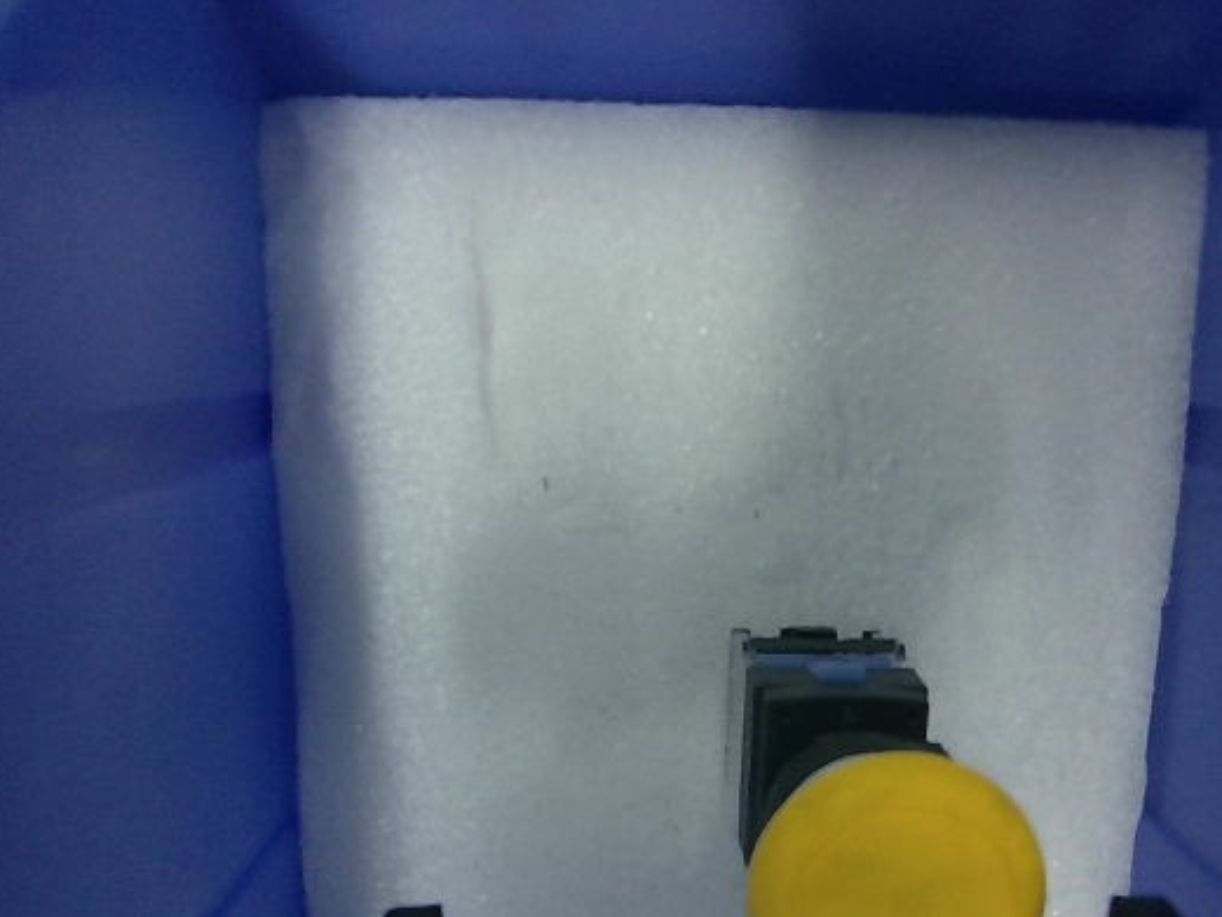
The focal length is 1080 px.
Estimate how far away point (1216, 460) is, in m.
0.20
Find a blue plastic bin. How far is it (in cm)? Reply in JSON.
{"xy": [118, 906], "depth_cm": 14.8}
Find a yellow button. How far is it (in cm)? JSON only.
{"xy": [899, 864], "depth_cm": 13.5}
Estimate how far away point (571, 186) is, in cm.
19.8
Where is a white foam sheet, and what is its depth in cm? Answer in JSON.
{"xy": [643, 383], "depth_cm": 20.2}
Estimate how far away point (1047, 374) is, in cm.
20.5
